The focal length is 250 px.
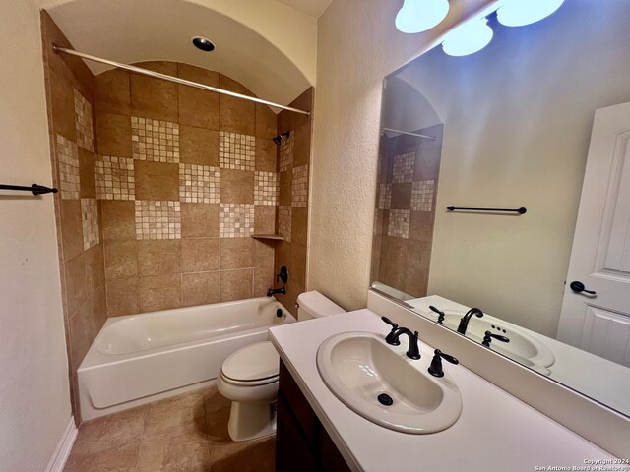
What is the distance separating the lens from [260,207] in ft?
8.21

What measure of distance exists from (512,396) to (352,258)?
35.5 inches

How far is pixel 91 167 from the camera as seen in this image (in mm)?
1763

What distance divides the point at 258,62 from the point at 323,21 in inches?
21.3

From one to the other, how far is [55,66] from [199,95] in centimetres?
97

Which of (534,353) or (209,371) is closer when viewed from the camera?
(534,353)

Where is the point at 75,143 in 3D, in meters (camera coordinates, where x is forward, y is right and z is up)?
(1.50, -1.46, 0.57)

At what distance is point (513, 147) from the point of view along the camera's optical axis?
32.5 inches

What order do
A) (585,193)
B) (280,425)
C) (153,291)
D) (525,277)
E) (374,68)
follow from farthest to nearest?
(153,291) → (374,68) → (280,425) → (525,277) → (585,193)

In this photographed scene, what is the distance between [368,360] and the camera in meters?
1.01

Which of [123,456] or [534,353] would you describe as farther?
[123,456]

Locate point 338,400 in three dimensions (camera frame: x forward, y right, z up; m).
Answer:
(0.68, 0.06, -0.45)

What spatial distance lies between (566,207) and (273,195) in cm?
220

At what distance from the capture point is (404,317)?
111 cm

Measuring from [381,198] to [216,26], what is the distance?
1.53m

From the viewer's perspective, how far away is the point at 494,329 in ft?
2.75

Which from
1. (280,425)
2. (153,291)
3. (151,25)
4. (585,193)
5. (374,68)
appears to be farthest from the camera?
(153,291)

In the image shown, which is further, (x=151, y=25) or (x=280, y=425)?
(x=151, y=25)

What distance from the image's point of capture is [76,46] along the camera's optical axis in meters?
1.51

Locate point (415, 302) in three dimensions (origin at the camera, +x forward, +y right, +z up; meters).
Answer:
(1.12, 0.46, -0.30)

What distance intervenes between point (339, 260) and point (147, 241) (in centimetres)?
166

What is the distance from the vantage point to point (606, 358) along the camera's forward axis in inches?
24.4

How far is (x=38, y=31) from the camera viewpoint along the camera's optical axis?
1.15 m
